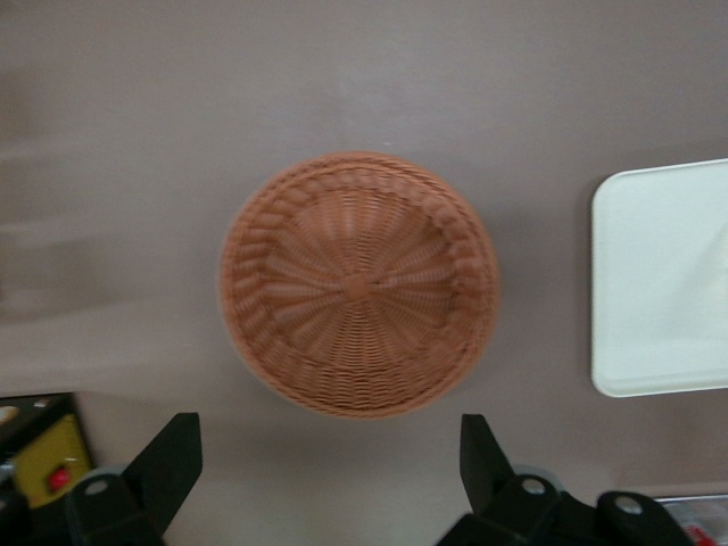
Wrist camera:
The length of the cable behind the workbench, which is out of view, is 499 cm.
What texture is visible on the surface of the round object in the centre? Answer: A woven, radiating texture
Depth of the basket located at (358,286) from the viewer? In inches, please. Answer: Roughly 19.9 in.
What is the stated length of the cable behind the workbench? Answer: 499 cm
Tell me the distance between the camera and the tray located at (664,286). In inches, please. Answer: Roughly 19.5 in.
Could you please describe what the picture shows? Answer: A round reddish-brown wicker basket rests on a grey surface beside a partly visible white tray, with black gripper fingers and a partly visible yellow and black object along the lower edge.
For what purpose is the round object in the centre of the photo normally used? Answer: Holding or serving items
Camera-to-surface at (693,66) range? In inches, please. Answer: Roughly 17.2 in.
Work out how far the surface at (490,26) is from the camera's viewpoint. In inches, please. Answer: Roughly 17.2 in.
